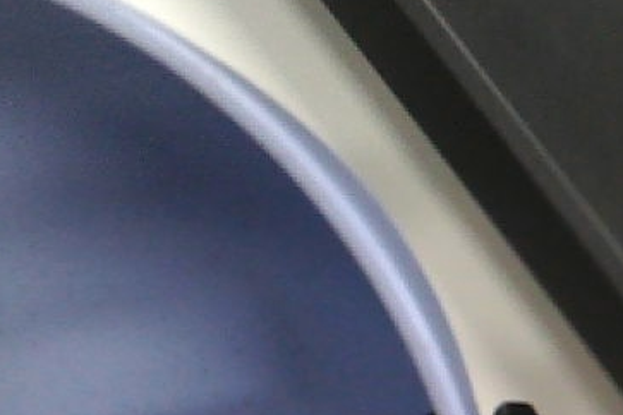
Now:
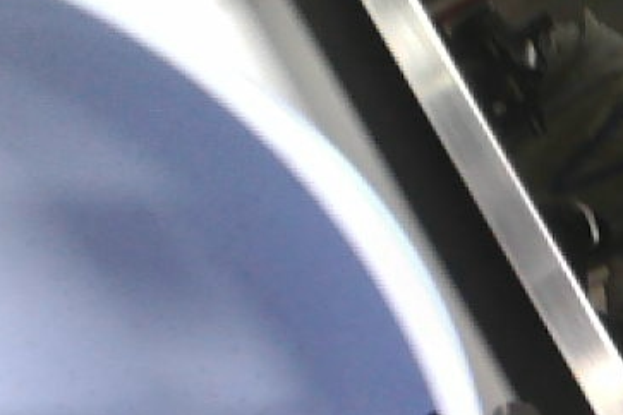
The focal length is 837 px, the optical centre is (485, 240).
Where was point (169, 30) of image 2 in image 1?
moved
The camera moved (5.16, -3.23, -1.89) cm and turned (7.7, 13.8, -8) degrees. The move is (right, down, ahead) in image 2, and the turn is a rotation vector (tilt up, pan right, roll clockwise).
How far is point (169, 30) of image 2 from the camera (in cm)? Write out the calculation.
In image 1: it moved, so can't triangulate
Estimated depth ≈ 9.2 cm
